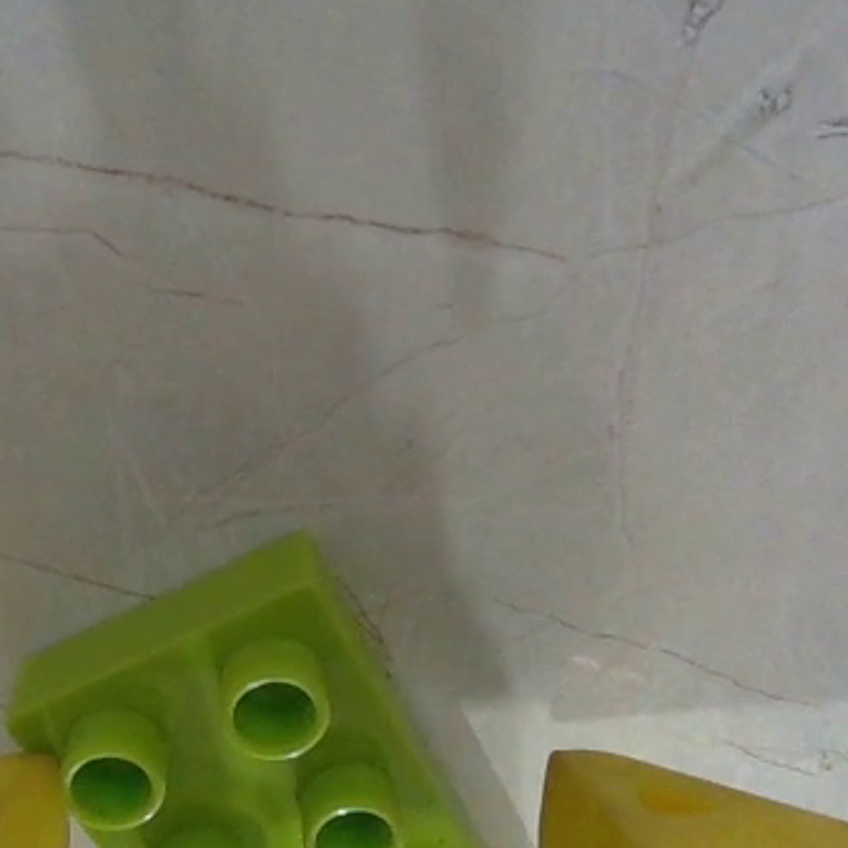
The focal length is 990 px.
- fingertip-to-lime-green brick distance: 0.7 cm
